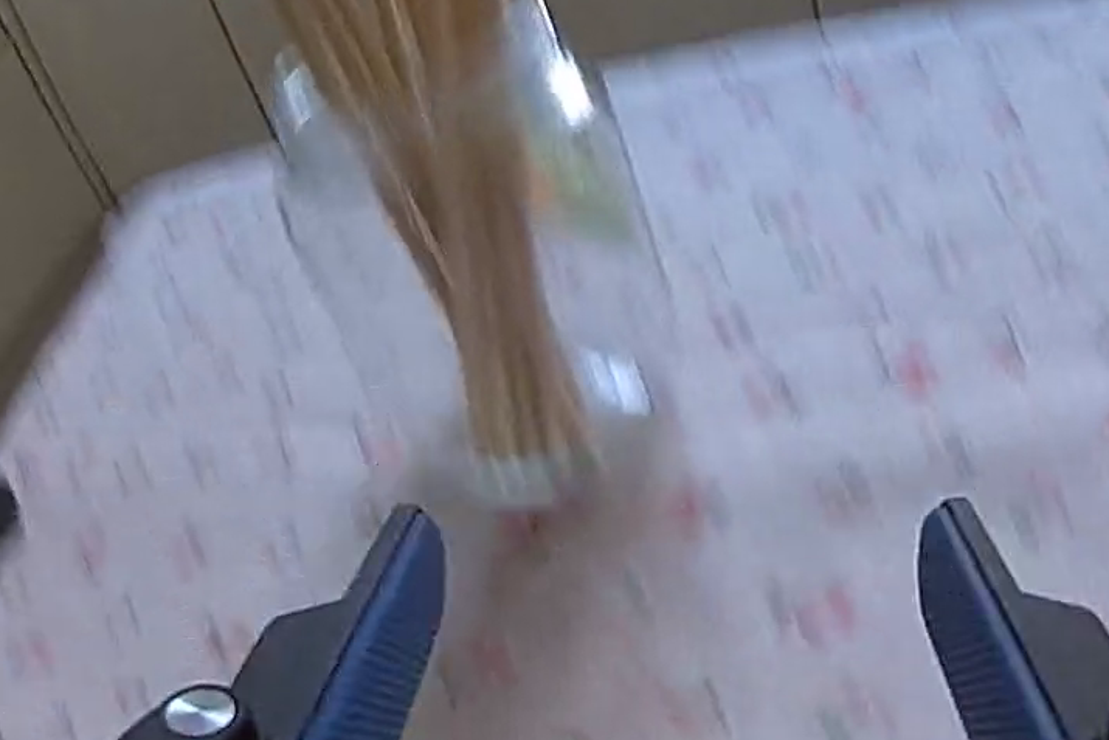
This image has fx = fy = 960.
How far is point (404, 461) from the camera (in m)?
0.272
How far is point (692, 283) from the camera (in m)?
0.306
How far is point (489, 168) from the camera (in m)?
0.202
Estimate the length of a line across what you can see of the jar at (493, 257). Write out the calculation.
Physical size: about 8.3 cm
Opposite edges: (326, 310), (643, 211)
Size in the image = sqrt((643 - 326)^2 + (310 - 211)^2) = 332 px
